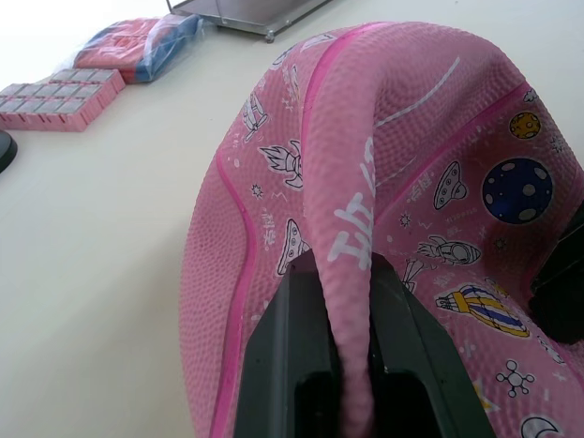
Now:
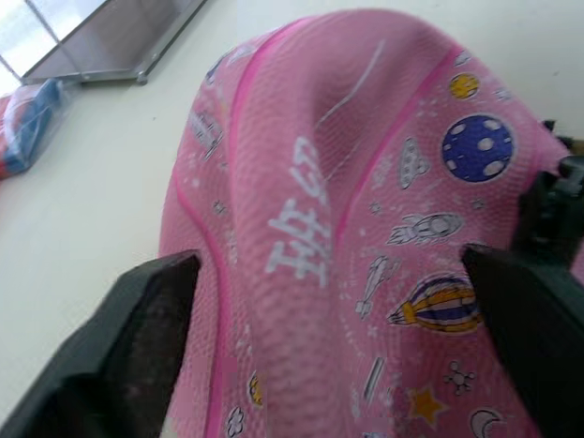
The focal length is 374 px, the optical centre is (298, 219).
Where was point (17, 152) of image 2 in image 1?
[148, 64]
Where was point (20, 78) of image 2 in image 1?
[171, 7]
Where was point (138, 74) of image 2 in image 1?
[268, 32]
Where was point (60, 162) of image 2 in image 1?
[178, 85]
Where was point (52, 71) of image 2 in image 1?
[199, 9]
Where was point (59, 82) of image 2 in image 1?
[201, 19]
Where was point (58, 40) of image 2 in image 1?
out of view
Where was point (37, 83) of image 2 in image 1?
[183, 15]
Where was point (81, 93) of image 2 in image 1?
[214, 34]
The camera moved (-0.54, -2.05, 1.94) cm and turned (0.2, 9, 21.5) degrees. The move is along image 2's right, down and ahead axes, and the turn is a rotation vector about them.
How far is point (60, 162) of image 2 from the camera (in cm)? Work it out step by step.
In image 1: (178, 85)
Lens distortion: small
Without the rotation = (178, 85) rotated by (-0.2, -9, -21.5) degrees = (66, 145)
Disparity in y = 145 - 162 = -17 px
Pixels from centre = 145 - 219 = -74 px
Depth = (focal length × move down - pixels from centre × move ahead) / disparity = (374 × (-2.05) - (-74) × 1.94) / (-17) = (-766.7 - (-143.56)) / (-17) = -623.14 / (-17) = 36.7 cm
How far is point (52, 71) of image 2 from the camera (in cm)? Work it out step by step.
In image 1: (199, 9)
Lens distortion: small
Without the rotation = (199, 9) rotated by (-0.2, -9, -21.5) degrees = (57, 61)
Disparity in y = 61 - 71 = -10 px
Pixels from centre = 61 - 219 = -158 px
Depth = (focal length × move down - pixels from centre × move ahead) / disparity = (374 × (-2.05) - (-158) × 1.94) / (-10) = (-766.7 - (-306.52)) / (-10) = -460.18 / (-10) = 46.0 cm
